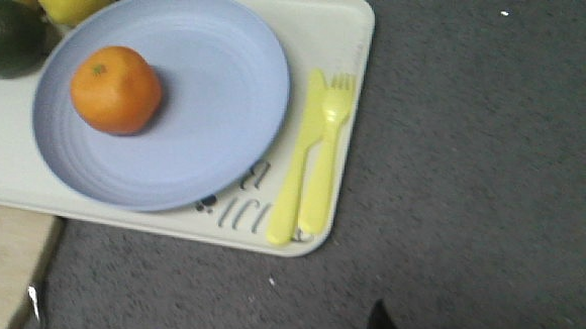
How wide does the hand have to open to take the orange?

6.8 centimetres

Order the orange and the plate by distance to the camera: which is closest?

the orange

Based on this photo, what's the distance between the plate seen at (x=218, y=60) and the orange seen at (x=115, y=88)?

11.6 centimetres

